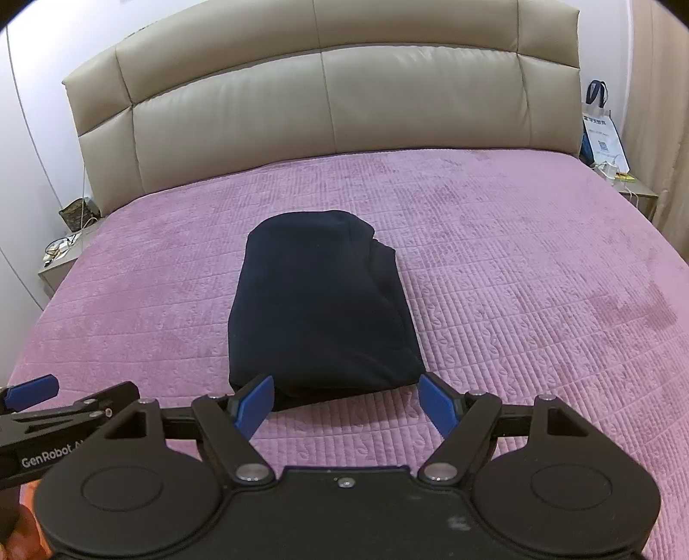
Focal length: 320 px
(1) How far does the camera sit from the point at (101, 351)? Round it.
Solution: 19 inches.
(2) depth of the point at (387, 373)
Round it.
Solution: Maybe 14 inches.
(3) Which has more distance from the camera: the point at (422, 222) or the point at (495, 135)?
Solution: Looks like the point at (495, 135).
(4) Find the distance between the point at (432, 173) and the camera. Round it.
Solution: That's 31 inches.
(5) how far away is the point at (476, 384) from the camera in this shot
Round it.
Solution: 15 inches.
